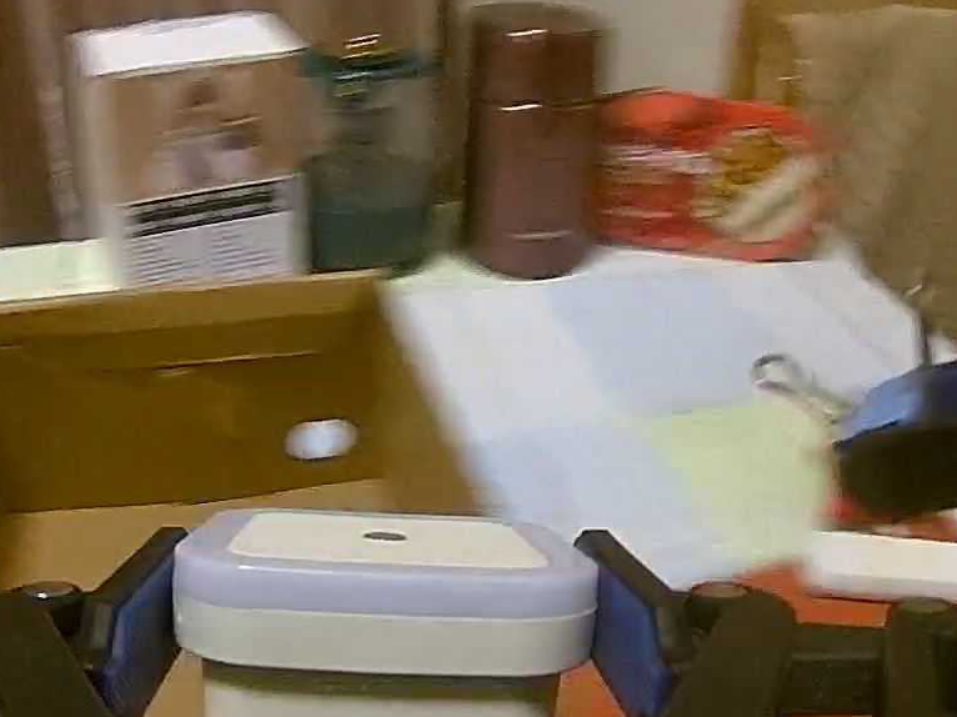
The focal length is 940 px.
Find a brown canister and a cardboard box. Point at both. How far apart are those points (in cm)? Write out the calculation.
Brown canister: at (534, 55), depth ≈ 63.9 cm
Cardboard box: at (186, 105), depth ≈ 58.4 cm
Gap in the image plane ≈ 23.9 cm
Depth gap = 63.9 - 58.4 = 5.5 cm
Distance = √(gap in the image plane² + depth gap²) = √(23.9² + 5.5²) = 24.5 cm
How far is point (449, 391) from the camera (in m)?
0.589
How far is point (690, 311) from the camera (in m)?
0.676
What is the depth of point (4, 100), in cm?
140.7
